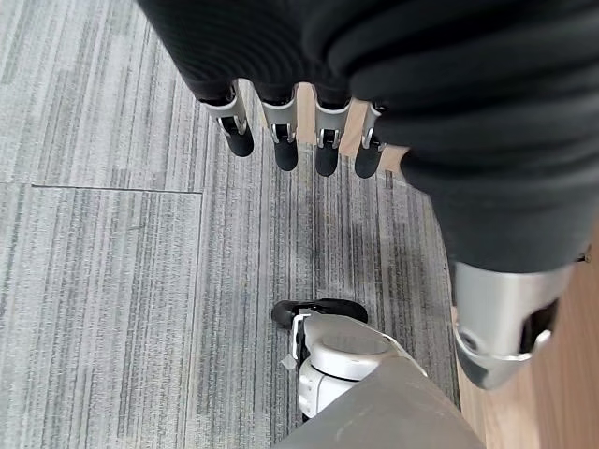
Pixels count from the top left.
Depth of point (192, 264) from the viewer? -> 0.585 m.
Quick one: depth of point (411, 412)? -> 0.128 m.
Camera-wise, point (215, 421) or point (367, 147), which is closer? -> Point (367, 147).
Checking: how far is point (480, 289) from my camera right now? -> 0.077 m.
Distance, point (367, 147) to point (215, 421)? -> 0.573 m.
